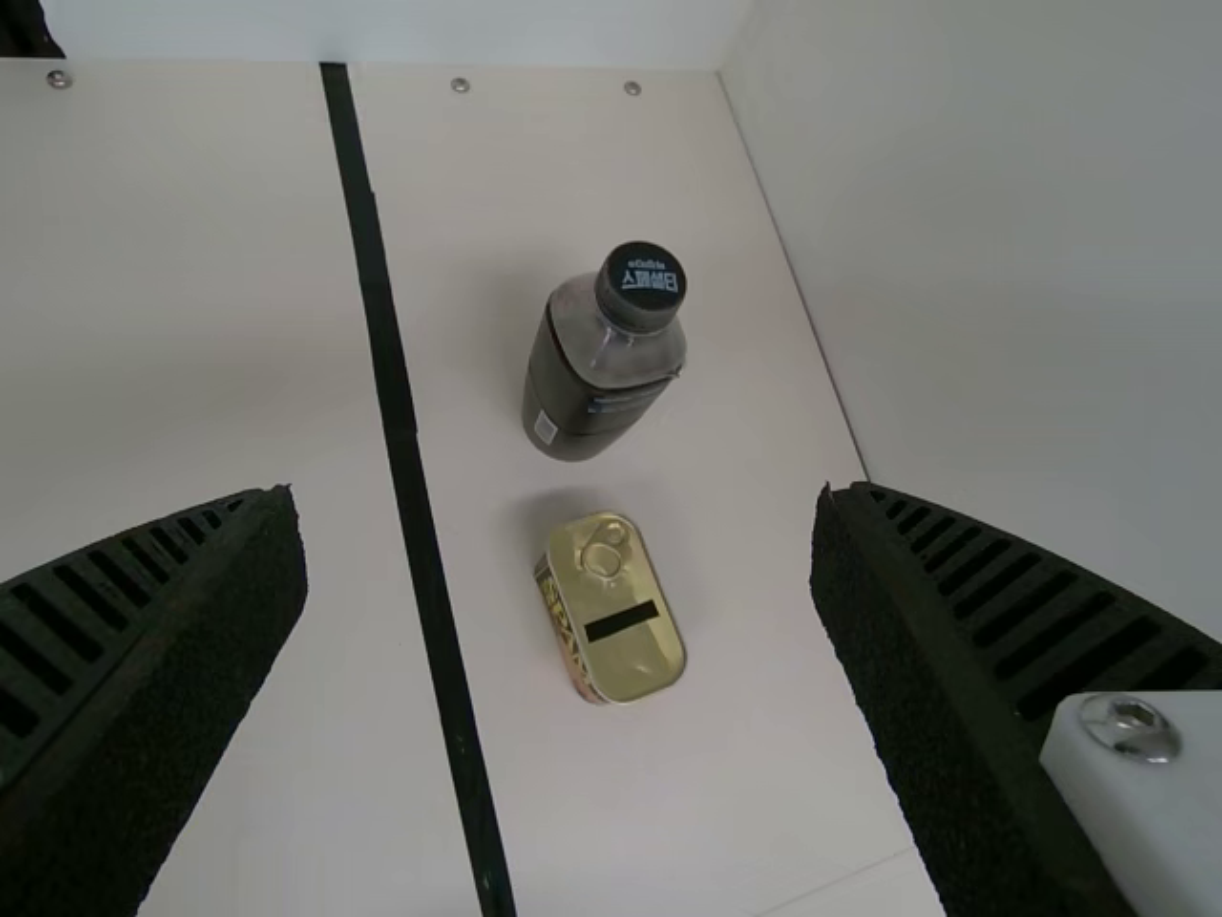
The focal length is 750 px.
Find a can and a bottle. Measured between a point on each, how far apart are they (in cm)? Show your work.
Can: at (621, 644), depth: about 39.9 cm
Bottle: at (608, 352), depth: about 35.8 cm
Difference across the image: about 15.0 cm
Depth difference = 39.9 - 35.8 = 4.1 cm
Total distance = sqrt(difference across the image^2 + depth difference^2) = sqrt(15.0^2 + 4.1^2) = 15.6 cm
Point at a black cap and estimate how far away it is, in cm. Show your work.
Location: (642, 281)
Edge pixels: (620, 327), (660, 248)
Size in pixels = sqrt((660 - 620)^2 + (327 - 248)^2) = 89 px
True size: about 4.2 cm
Distance from the camera = focal length * true size / size in pixels = 750 * 4.2 / 89 = 35.4 cm
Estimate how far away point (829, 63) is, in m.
0.51
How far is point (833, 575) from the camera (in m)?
0.11
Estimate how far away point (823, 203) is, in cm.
54.2
